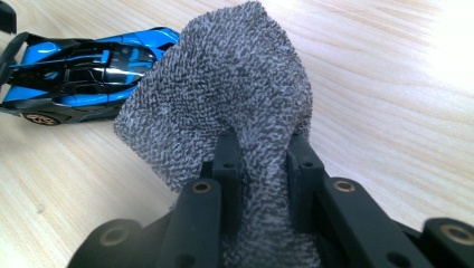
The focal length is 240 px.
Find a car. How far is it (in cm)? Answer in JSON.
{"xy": [69, 85], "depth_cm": 16.5}
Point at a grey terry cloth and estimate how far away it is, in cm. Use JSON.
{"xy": [227, 80], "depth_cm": 8.9}
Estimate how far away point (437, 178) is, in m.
0.14
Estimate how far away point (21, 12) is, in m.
0.25
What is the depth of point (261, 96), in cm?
8.5
